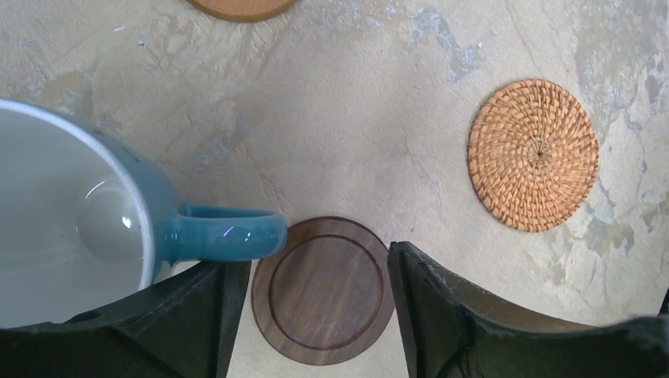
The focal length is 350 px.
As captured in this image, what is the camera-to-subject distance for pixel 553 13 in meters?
0.25

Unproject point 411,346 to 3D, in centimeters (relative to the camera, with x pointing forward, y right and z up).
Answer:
(11.8, 2.7, -5.4)

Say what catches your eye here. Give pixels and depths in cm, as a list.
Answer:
- dark brown wood coaster [322,301]: 20.7 cm
- light blue cup [68,229]: 17.3 cm

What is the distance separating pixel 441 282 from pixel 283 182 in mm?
130

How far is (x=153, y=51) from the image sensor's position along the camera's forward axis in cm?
19.1

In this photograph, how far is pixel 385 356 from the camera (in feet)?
0.73

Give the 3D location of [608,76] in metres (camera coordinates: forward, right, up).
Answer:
(0.259, 0.209, 0.086)

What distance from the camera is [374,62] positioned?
21.9 centimetres

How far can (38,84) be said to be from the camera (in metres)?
0.18

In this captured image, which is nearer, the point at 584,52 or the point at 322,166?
the point at 322,166

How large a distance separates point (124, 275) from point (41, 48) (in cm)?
12.5

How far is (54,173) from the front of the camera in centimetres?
15.4

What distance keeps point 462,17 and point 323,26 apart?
97 mm

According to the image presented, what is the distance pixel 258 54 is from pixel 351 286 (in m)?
0.15

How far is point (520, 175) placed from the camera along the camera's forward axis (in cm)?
23.7

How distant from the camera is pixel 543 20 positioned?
0.25 meters

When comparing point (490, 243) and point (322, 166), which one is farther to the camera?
point (490, 243)

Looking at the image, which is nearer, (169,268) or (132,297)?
(132,297)
